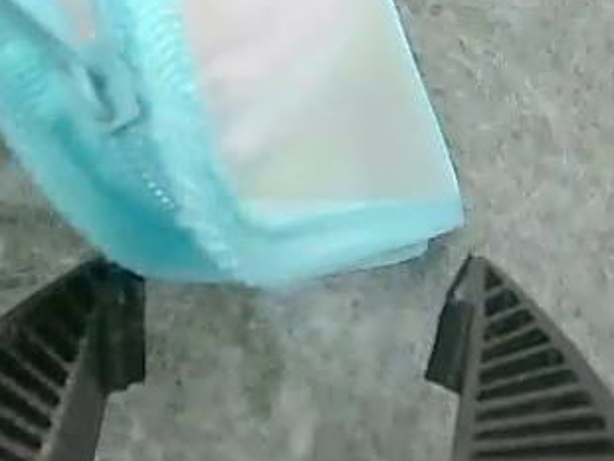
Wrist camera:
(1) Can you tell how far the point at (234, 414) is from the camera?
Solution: 0.254 m.
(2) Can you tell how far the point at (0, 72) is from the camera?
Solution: 0.106 m.
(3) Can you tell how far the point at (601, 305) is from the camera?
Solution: 0.324 m.
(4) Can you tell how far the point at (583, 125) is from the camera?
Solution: 0.347 m.
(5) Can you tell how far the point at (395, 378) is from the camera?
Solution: 0.279 m.
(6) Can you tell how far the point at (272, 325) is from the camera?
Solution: 0.266 m.
